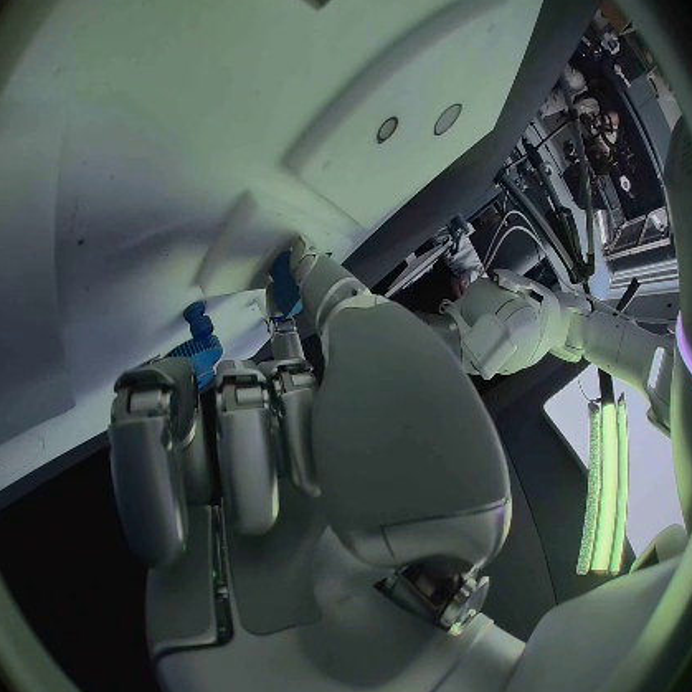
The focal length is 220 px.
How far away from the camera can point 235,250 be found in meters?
0.090

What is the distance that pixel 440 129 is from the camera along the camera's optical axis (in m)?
0.106

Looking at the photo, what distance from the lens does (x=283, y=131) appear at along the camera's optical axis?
0.205 feet

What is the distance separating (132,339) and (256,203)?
0.296ft

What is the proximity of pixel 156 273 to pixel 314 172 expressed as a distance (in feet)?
0.248

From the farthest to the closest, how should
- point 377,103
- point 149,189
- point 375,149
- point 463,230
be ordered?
point 463,230, point 375,149, point 377,103, point 149,189

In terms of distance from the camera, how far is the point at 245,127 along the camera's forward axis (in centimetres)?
5.2

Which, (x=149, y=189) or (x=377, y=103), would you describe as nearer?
(x=149, y=189)

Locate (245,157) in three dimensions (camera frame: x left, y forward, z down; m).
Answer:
(0.034, 0.062, -0.052)

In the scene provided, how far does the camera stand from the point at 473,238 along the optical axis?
1170 mm

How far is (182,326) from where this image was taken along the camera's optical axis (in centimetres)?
11.8

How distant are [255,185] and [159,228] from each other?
40 millimetres

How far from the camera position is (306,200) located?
0.106m

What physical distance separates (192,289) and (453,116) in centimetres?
17.1

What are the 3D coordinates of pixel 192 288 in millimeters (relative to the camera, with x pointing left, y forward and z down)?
(80, 98, -24)

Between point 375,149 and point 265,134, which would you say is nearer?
point 265,134

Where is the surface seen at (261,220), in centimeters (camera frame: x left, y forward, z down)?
(3.6, 8.7, -4.4)

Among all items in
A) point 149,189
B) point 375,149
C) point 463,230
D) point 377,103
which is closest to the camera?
point 149,189

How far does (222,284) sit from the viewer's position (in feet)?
0.338

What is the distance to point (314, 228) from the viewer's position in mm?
128

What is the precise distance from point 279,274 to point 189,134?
8.4cm

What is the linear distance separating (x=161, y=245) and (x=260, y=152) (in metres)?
0.046
